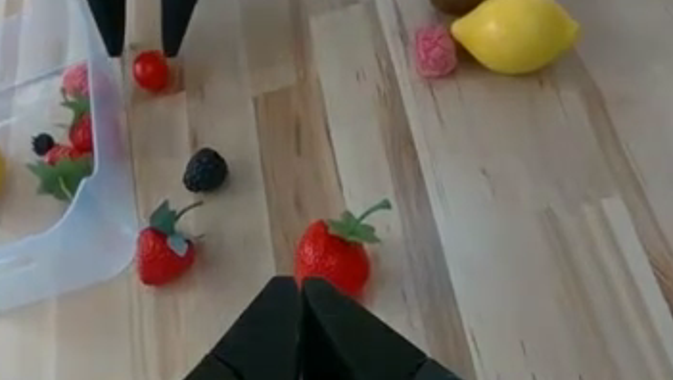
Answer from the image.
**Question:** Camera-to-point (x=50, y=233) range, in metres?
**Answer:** 0.30 meters

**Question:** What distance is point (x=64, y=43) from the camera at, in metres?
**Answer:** 0.43 meters

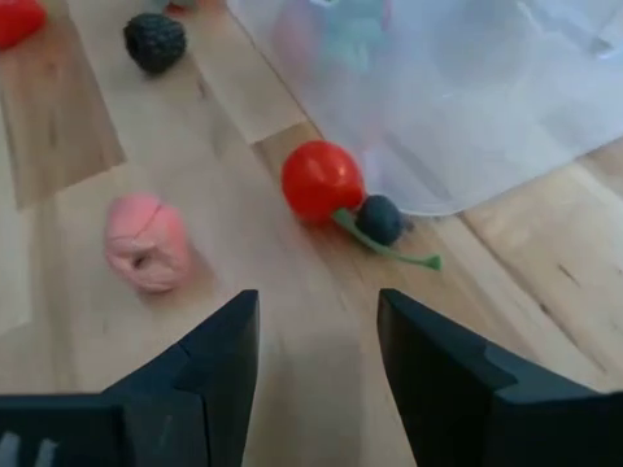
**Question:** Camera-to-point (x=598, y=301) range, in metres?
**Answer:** 0.12 meters

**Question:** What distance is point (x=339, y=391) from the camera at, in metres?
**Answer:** 0.11 meters

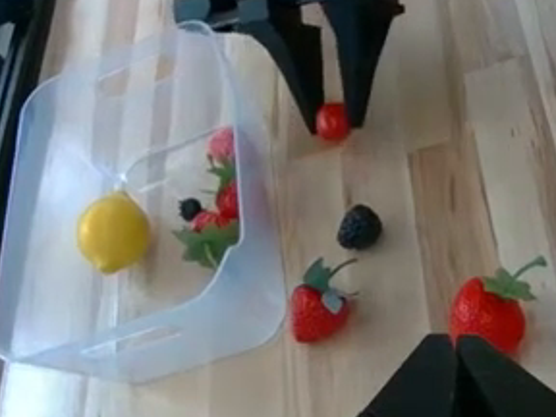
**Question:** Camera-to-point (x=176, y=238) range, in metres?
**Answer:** 0.43 meters

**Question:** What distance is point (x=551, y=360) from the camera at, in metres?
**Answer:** 0.28 meters

